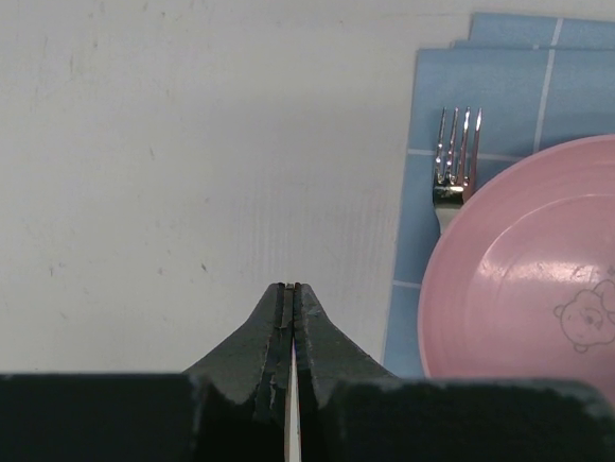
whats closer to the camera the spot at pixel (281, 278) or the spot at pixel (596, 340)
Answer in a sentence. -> I'd say the spot at pixel (596, 340).
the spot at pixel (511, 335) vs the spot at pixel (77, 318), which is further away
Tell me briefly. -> The spot at pixel (77, 318), I'd say.
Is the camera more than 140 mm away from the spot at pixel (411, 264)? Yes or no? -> Yes
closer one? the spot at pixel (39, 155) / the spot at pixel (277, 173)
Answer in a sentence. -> It's the spot at pixel (277, 173).
